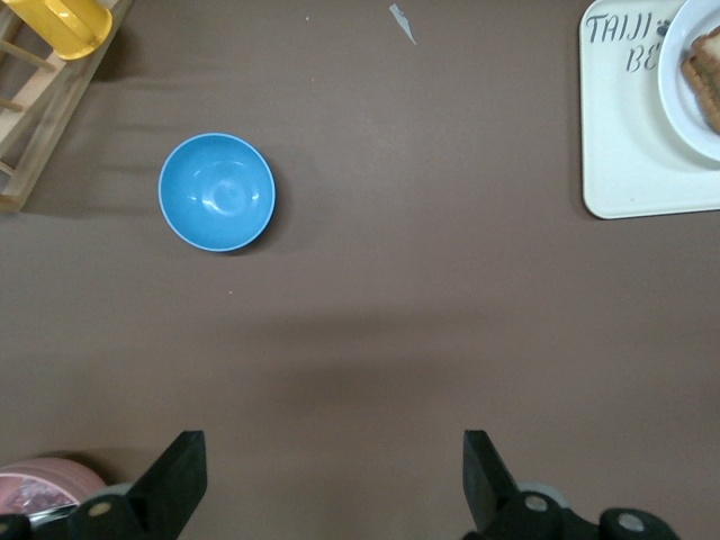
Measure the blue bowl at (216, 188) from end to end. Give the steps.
Actual size ≈ 13.7 cm
Opposite edges: (217, 133), (217, 251)
Apparent size = 251 - 133 = 118 px
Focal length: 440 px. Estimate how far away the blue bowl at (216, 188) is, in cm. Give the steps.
Distance = focal length * actual size / apparent size = 440 * 13.7 / 118 = 51.1 cm
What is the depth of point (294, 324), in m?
0.573
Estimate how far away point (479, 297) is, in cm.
57.1
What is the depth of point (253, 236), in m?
0.518
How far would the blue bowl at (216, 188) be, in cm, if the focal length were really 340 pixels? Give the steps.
Distance = focal length * actual size / apparent size = 340 * 13.7 / 118 = 39.5 cm
